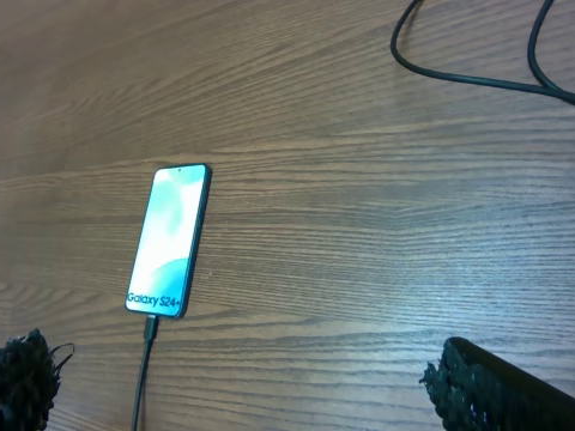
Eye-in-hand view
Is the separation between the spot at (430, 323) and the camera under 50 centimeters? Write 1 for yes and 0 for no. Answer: 1
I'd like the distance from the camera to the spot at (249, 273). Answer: I'd estimate 34.7 centimeters.
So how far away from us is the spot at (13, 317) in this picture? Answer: 46.6 centimeters.
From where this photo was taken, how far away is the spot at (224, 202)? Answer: Roughly 38.4 centimeters.
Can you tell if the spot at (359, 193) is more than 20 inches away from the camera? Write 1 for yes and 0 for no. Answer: 0
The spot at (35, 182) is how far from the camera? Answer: It's about 54.6 centimeters away.
